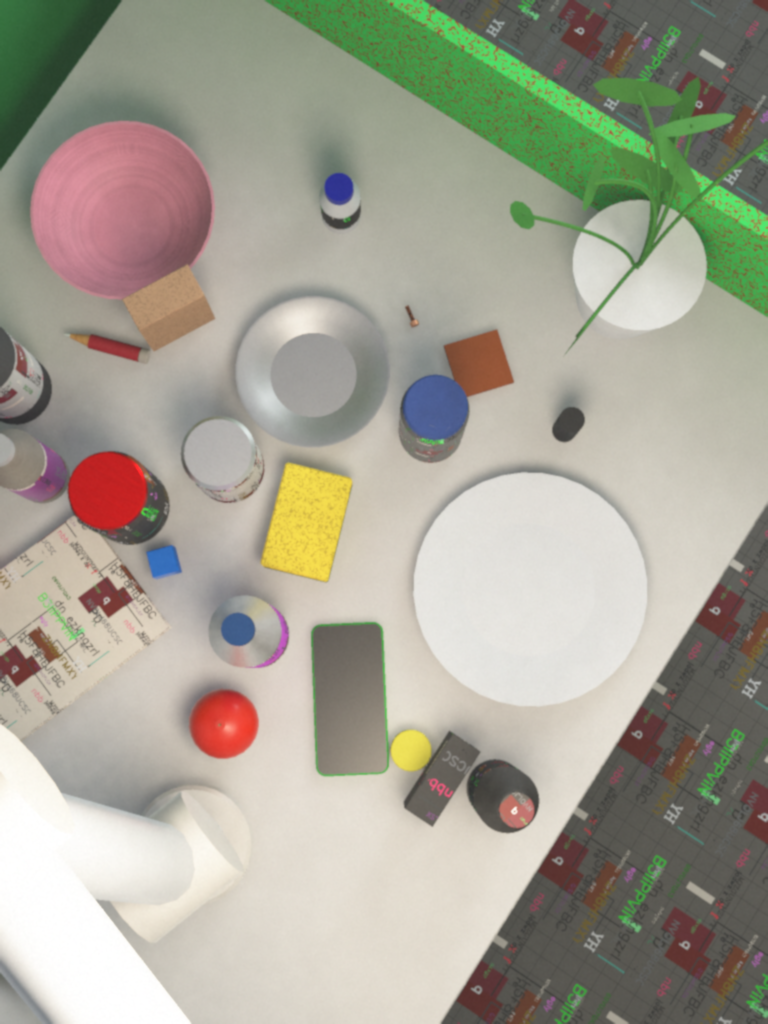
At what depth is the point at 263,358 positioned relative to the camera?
4.868 feet

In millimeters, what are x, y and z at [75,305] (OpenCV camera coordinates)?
(-331, -221, 1499)

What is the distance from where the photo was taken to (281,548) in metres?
1.438

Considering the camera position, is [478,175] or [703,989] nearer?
[478,175]

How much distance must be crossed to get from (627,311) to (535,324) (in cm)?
14.3

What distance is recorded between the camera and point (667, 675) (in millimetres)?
2265

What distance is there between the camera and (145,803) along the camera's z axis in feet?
4.719

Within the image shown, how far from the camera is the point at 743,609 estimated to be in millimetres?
2278

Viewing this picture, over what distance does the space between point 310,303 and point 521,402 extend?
247 millimetres

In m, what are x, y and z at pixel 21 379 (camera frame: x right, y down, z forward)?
(-0.356, -0.130, 1.371)

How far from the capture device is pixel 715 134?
2.371 m

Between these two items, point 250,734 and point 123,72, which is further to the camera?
point 123,72

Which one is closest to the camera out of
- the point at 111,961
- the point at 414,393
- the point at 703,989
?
the point at 111,961

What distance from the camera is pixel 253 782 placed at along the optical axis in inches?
56.74

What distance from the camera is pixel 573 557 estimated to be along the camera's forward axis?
146.5cm

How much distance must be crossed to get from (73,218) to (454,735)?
67.9 centimetres

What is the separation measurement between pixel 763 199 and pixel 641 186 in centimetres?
131.6
